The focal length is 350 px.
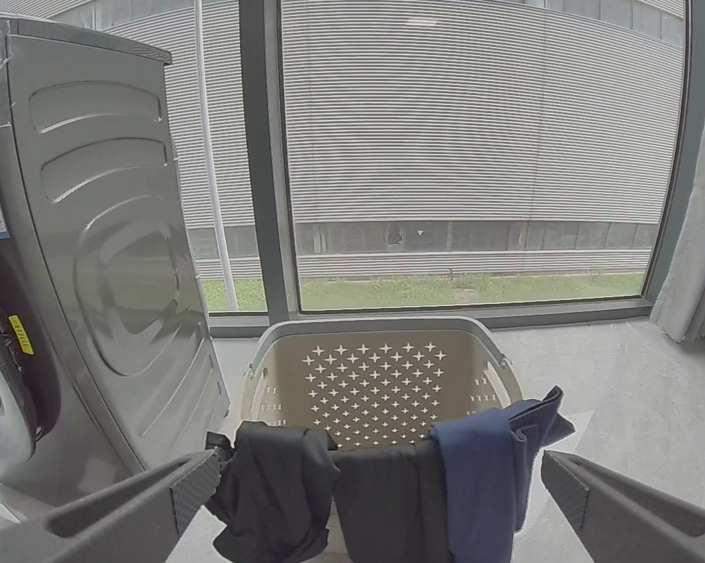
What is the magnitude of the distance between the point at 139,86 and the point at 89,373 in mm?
442

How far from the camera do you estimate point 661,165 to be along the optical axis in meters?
0.983

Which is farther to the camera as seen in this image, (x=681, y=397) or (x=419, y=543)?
(x=681, y=397)

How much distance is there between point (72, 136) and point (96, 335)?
25.6 cm

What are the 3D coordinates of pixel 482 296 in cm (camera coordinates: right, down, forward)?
(46.6, 5.4, 120.2)

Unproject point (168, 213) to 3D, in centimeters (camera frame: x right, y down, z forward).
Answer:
(-33.8, -12.4, 59.6)

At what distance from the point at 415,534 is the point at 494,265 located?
94.4 centimetres

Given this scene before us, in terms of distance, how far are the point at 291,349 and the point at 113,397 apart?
293 millimetres

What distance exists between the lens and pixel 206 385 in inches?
28.96

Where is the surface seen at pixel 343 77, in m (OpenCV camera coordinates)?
(-0.031, -0.577, 0.905)

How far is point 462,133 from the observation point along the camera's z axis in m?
0.968

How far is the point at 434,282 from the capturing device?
1175 millimetres

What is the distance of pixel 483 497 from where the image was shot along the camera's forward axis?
354mm

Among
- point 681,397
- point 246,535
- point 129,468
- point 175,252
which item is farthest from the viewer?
point 681,397

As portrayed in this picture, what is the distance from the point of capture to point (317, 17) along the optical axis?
829mm

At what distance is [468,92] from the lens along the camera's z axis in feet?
3.004

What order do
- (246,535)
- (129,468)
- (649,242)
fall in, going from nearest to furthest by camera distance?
(246,535) < (129,468) < (649,242)

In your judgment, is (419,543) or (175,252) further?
(175,252)

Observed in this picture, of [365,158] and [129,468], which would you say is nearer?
[129,468]

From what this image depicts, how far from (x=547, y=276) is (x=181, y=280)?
117.4 centimetres

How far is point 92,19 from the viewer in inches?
30.11

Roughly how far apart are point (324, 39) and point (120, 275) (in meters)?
0.817

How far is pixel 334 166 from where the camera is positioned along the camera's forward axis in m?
1.013
